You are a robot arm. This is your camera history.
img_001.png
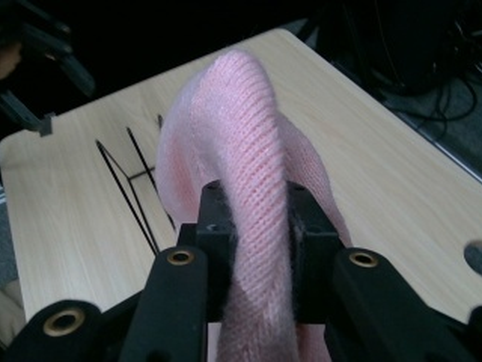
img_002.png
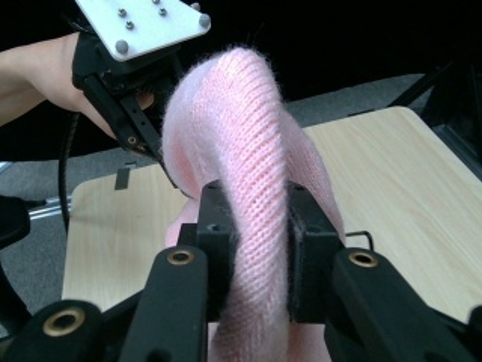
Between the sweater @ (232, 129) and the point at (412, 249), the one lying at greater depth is the point at (412, 249).
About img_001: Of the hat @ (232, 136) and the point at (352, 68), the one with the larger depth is the point at (352, 68).
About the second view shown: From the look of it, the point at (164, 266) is 7 centimeters from the camera.
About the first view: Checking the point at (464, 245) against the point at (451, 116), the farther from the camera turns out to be the point at (451, 116).
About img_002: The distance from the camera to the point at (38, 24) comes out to 84 centimeters.
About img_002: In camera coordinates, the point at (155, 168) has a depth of 54 centimeters.
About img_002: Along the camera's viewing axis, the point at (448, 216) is 46 centimeters out.
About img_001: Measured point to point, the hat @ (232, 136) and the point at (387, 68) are 173 centimeters apart.
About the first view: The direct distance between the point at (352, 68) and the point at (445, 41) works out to 39 centimeters.
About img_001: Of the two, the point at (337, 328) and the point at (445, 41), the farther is the point at (445, 41).
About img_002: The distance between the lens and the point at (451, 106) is 149 centimeters.
